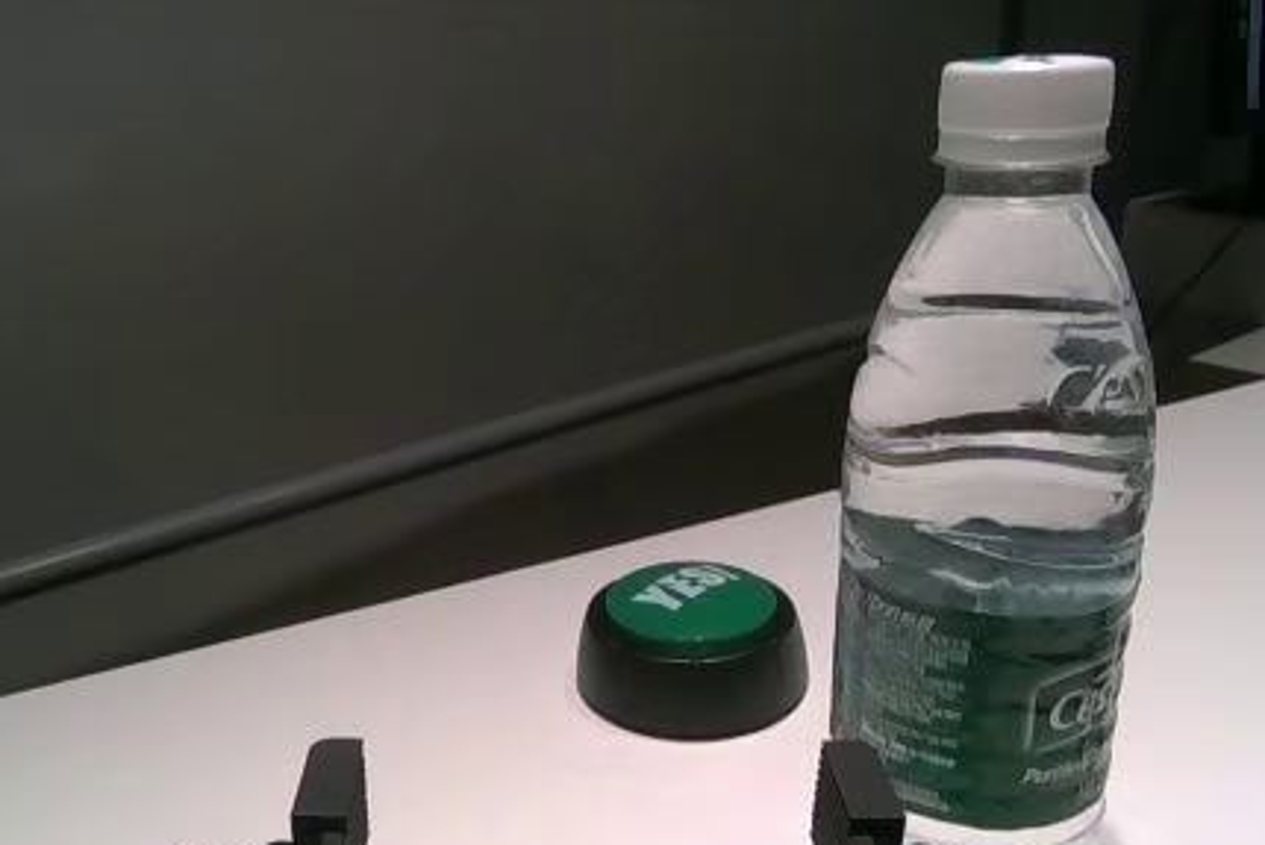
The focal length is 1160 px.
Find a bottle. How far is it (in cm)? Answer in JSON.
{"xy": [1001, 410], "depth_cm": 22.7}
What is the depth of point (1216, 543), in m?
0.523
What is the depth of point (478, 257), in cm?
101.7
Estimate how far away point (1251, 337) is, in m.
1.085
